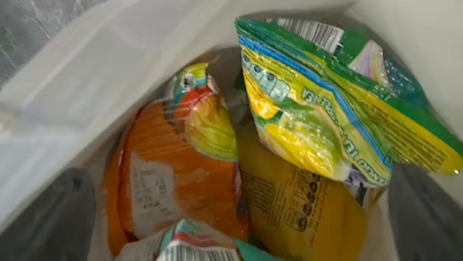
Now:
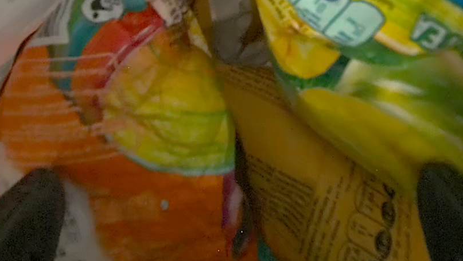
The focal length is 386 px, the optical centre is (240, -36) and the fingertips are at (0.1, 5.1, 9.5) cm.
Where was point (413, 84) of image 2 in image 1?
[306, 122]
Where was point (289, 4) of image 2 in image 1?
[256, 83]
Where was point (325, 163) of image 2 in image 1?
[280, 171]
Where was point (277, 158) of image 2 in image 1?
[257, 171]
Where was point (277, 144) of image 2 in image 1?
[257, 164]
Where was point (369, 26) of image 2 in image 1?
[285, 91]
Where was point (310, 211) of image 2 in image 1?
[272, 196]
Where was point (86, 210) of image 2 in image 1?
[172, 179]
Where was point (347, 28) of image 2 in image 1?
[277, 92]
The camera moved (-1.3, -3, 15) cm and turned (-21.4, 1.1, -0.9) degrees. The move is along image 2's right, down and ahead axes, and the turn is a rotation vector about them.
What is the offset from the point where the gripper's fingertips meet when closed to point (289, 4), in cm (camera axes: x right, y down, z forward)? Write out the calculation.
Match in image 1: (256, 83)
Lens distortion: small, but non-square pixels can throw off triangulation
Estimated depth ≈ 8.5 cm
Right of the camera = (x - centre x) × depth / focal length = (289 - 240) × 8.5 / 386 = 1.1 cm
Down from the camera = (y - centre y) × depth / focal length = (4 - (-36)) × 8.5 / 386 = 0.9 cm
From the fingertips = (right, down, depth) - fingertips = (1.1, 0.9, 8.5) - (0.1, 5.1, 9.5) = (1.0, -4.2, -1.0) cm
Would closing now pinch that exact spot? no
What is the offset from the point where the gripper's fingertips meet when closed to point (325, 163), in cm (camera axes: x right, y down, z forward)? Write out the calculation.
Match in image 1: (280, 171)
Lens distortion: small, but non-square pixels can throw off triangulation
Estimated depth ≈ 11.5 cm
Right of the camera ≈ 2.5 cm
Down from the camera ≈ 5.5 cm
From the fingertips = (right, down, depth) - fingertips = (2.5, 5.5, 11.5) - (0.1, 5.1, 9.5) = (2.4, 0.4, 2.0) cm
Would closing now pinch that exact spot? no
